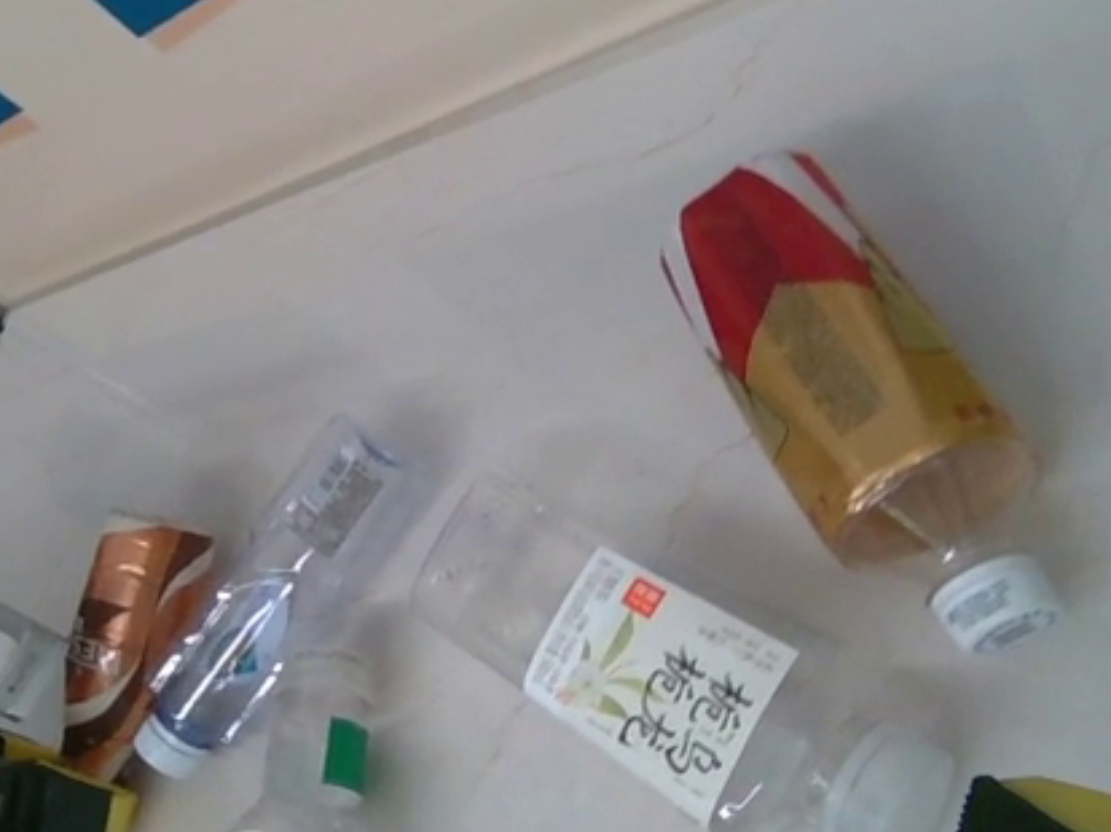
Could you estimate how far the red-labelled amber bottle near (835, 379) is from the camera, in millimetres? About 321 millimetres
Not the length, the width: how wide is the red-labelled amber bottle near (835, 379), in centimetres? About 6.2 centimetres
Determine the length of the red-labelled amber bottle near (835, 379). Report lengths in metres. About 0.178 metres
